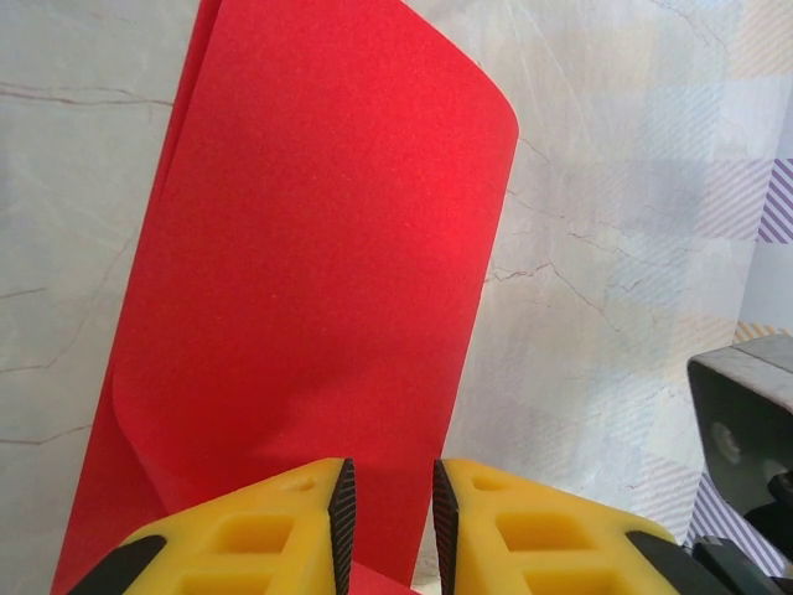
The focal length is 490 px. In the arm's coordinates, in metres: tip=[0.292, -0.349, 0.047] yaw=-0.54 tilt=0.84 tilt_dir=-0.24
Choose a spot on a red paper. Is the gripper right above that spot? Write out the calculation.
Red paper: at (299, 312)
Spot straight below the gripper: (305, 435)
Error right in the picture: about 0.000 m
Error up in the picture: about 0.029 m
Picture right, in the arm's axes = (cos(yaw), sin(yaw)) = (cos(-0.54), sin(-0.54)) = (0.858, -0.514)
Picture up, in the arm's axes = (-sin(yaw), cos(yaw)) = (0.514, 0.858)
Move = error right * picture right + error up * picture up = 0.000 * (0.858, -0.514) + 0.029 * (0.514, 0.858) = (0.015, 0.025) m
Target = tip + move = (0.292, -0.349) + (0.015, 0.025) = (0.307, -0.324) m
Distance to move = sqrt(0.015^2 + 0.025^2) = 0.029 m
Lined up (within 0.02 m)? 0.029 >= 0.02, so no
